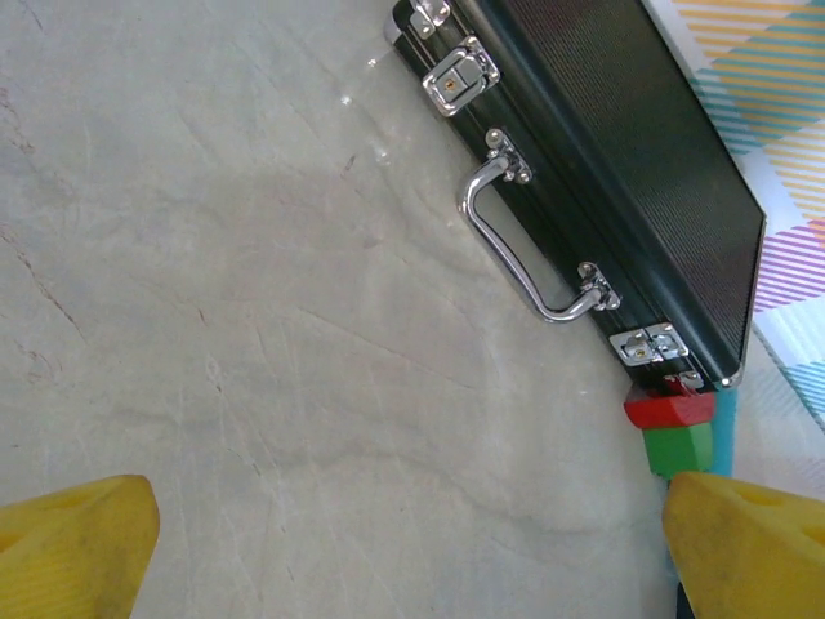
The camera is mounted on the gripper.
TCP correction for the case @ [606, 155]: 108 millimeters to the right and 29 millimeters up
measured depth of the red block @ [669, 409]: 317 millimeters
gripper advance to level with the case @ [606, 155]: 212 millimeters
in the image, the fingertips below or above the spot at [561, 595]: above
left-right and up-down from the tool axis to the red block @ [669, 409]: 166 millimeters to the right and 122 millimeters down
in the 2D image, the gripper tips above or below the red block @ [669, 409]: below
